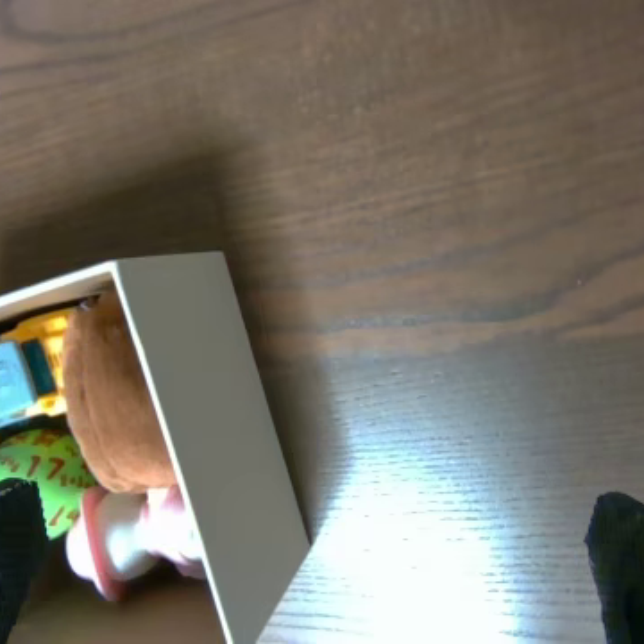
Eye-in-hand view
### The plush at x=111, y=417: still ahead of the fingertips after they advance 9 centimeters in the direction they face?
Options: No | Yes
Yes

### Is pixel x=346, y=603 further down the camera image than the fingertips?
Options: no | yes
yes

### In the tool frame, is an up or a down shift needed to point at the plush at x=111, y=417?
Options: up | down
down

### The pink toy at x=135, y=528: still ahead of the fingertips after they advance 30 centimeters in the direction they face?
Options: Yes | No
No

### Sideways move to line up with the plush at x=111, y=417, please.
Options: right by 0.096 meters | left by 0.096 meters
left by 0.096 meters

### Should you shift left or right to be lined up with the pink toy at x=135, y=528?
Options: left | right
left

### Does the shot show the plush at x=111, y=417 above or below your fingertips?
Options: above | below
above

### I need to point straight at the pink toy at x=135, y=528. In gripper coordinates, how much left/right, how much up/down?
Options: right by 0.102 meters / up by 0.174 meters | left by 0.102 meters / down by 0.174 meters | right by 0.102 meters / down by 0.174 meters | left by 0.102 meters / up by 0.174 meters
left by 0.102 meters / down by 0.174 meters

